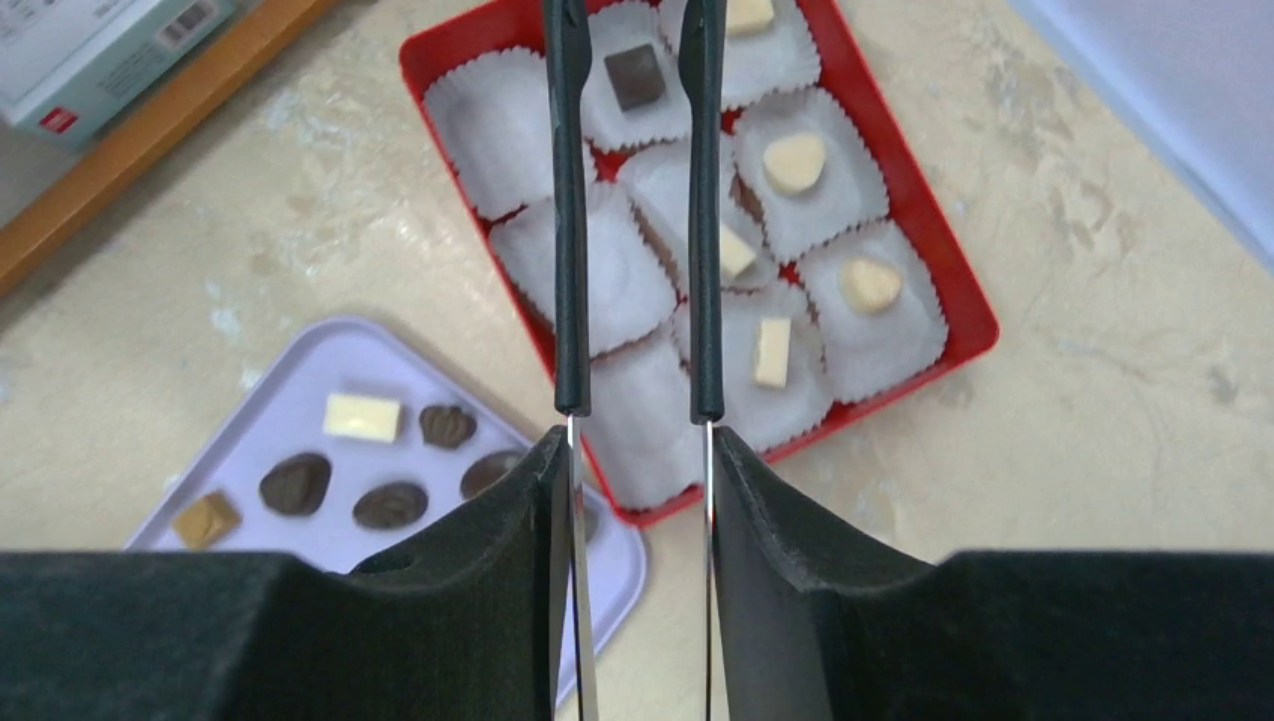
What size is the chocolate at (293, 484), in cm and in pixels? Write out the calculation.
Physical size: about 3.1 cm
Edge pixels: (286, 516), (301, 454)
Apparent size = sqrt((301 - 286)^2 + (516 - 454)^2) = 64 px
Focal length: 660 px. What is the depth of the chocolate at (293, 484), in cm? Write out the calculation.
Distance = focal length * physical size / apparent size = 660 * 3.1 / 64 = 32.0 cm
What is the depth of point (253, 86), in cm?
34.9
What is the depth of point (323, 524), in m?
0.337
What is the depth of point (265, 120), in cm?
34.8
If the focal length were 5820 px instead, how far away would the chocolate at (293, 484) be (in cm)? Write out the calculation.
Distance = focal length * physical size / apparent size = 5820 * 3.1 / 64 = 281.9 cm
